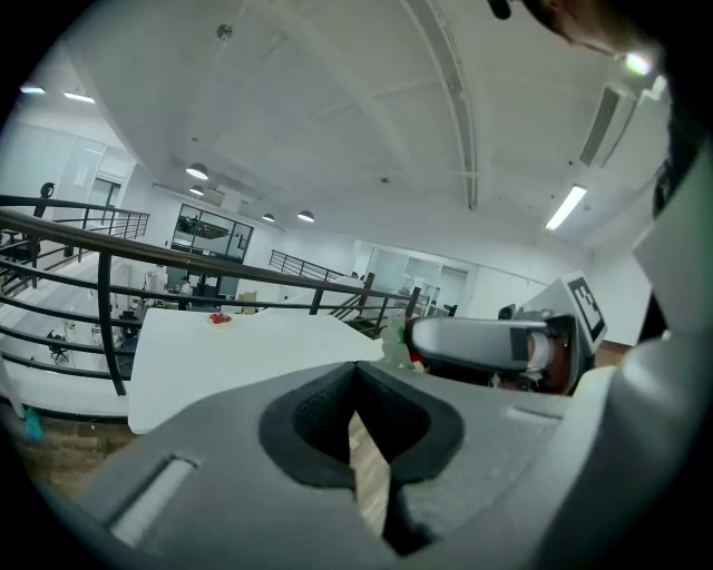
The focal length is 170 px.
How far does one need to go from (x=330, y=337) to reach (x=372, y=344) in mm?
306

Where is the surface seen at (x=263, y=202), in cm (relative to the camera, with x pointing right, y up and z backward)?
(-415.0, 356.7, -656.9)

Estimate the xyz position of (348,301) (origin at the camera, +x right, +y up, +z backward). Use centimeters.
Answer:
(-21.3, -52.0, -439.6)

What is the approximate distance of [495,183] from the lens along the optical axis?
243.7cm

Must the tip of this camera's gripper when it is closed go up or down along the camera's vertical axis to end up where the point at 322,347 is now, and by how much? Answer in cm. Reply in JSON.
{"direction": "down", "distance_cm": 30.6}

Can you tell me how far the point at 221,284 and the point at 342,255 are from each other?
683.5cm

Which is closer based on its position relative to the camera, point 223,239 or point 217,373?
point 217,373

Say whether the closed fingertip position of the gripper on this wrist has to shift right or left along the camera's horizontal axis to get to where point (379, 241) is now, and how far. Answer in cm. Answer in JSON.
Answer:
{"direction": "right", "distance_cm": 66.5}

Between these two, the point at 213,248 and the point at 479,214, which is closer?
the point at 479,214

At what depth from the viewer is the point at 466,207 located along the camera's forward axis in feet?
11.331

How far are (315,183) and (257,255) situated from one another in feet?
14.974

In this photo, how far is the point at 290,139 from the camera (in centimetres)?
310.4

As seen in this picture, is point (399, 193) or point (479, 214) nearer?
point (479, 214)

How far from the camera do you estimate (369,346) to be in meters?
1.068

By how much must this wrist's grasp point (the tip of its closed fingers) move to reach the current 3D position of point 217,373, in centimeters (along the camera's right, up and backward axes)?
(-45.2, -24.3, -29.9)

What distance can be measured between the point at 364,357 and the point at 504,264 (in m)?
3.899

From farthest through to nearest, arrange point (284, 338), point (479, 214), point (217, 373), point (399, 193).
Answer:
point (399, 193), point (479, 214), point (284, 338), point (217, 373)

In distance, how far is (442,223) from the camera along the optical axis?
3.801 meters

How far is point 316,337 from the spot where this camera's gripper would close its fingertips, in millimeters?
917

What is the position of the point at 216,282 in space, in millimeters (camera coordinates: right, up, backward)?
(-7113, -39, -7142)

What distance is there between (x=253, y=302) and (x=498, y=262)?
14.365 feet

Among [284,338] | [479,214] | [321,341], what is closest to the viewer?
[284,338]

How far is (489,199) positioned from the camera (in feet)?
9.689

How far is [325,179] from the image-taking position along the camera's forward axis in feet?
14.988

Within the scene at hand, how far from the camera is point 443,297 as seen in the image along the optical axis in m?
5.508

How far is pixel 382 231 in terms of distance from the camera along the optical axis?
186.67 inches

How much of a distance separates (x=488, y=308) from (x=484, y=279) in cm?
67.2
